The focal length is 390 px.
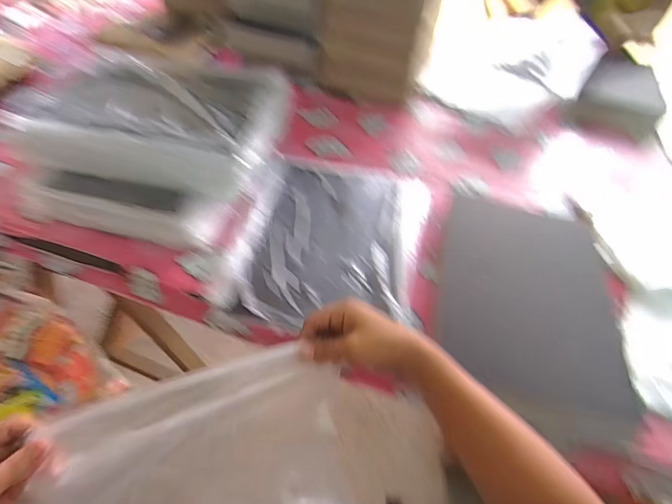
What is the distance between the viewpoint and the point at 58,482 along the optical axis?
347mm

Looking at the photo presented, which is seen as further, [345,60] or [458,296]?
[345,60]

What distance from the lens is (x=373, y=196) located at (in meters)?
0.774

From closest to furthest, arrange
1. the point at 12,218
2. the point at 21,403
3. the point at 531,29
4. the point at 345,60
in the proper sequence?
the point at 12,218, the point at 21,403, the point at 345,60, the point at 531,29

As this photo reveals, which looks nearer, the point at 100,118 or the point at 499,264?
the point at 100,118

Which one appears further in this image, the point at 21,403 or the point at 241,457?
the point at 21,403

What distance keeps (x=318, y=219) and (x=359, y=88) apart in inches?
20.70

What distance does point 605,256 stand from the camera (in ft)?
2.294

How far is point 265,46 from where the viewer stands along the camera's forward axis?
3.550 feet

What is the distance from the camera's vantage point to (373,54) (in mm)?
1025

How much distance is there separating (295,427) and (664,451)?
0.520 m

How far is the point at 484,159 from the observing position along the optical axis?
94.4cm

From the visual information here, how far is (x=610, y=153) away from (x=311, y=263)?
101.2cm

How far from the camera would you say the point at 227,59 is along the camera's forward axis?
1095 millimetres

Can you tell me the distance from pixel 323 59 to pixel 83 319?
120.6 cm

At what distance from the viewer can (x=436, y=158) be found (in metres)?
0.903

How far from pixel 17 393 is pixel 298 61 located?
1.022 m

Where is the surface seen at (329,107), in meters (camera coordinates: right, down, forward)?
(-0.015, -0.375, 1.026)

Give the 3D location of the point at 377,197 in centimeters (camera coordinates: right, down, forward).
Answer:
(8.1, -10.6, 76.9)

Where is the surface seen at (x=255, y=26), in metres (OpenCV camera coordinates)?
(-0.217, -0.607, 1.060)

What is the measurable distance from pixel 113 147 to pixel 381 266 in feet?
1.523

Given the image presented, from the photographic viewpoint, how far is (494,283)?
0.779 metres

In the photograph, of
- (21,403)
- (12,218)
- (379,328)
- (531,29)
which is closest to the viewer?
(379,328)
